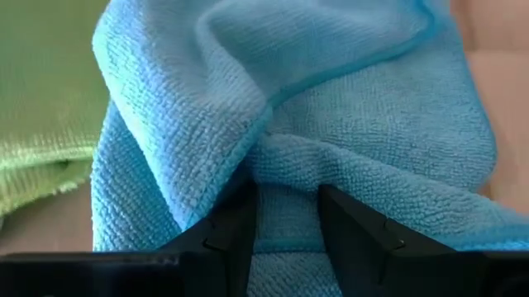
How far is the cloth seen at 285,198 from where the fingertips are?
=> 0.3in.
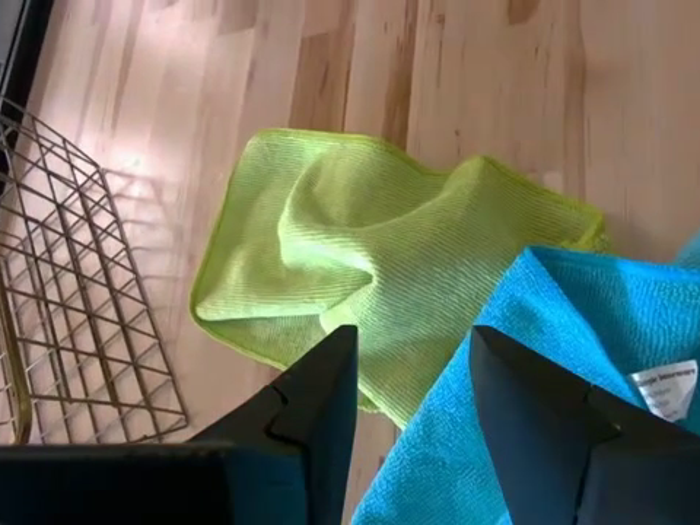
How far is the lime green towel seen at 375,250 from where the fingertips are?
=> 5.4in.
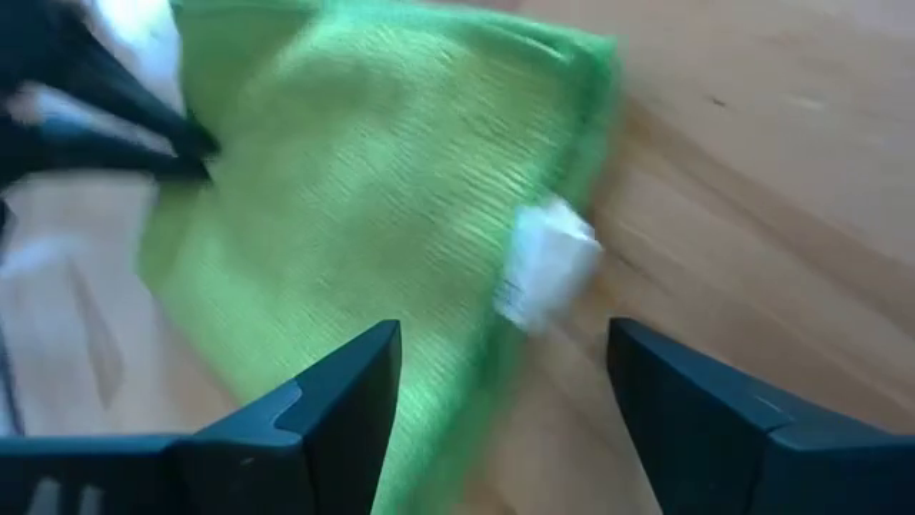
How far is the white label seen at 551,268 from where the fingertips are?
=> 0.8in.
